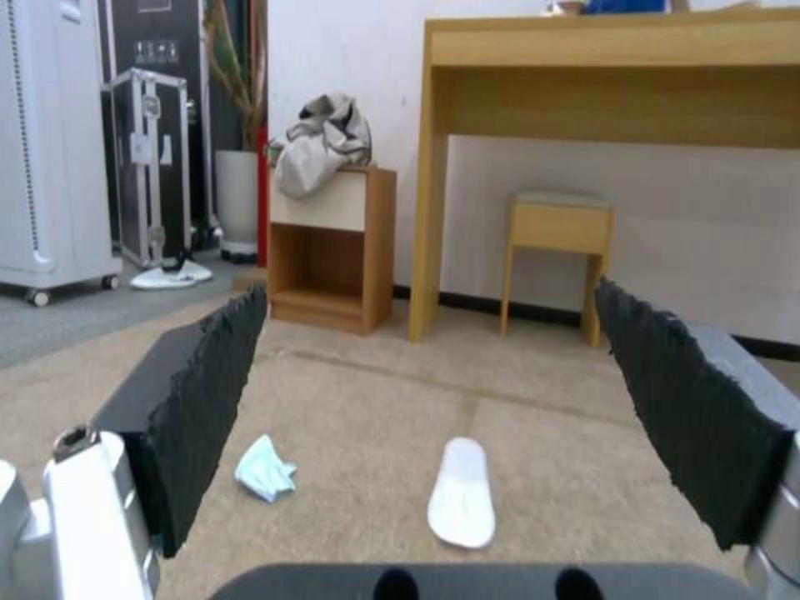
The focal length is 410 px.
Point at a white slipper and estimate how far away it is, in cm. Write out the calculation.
Pixel: (459, 507)
Opposite edges: (432, 492), (489, 492)
Apparent size = 489 - 432 = 57 px
Actual size ≈ 9.9 cm
Depth = focal length × actual size / apparent size = 410 × 9.9 / 57 = 71.2 cm
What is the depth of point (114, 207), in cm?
228.0
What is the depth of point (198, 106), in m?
2.365
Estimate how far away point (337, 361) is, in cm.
119.2
